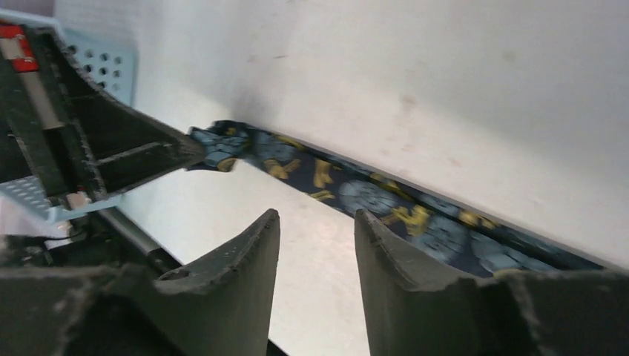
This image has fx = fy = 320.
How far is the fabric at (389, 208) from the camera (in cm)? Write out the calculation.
Real size: about 27.2 cm
Opposite edges: (190, 135), (554, 269)
Size in pixels = sqrt((554 - 190)^2 + (269 - 135)^2) = 388 px
Distance from the camera = focal length * real size / size in pixels = 320 * 27.2 / 388 = 22.4 cm
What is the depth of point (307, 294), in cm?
30.2
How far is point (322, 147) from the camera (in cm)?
27.8
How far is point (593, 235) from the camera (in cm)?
20.0
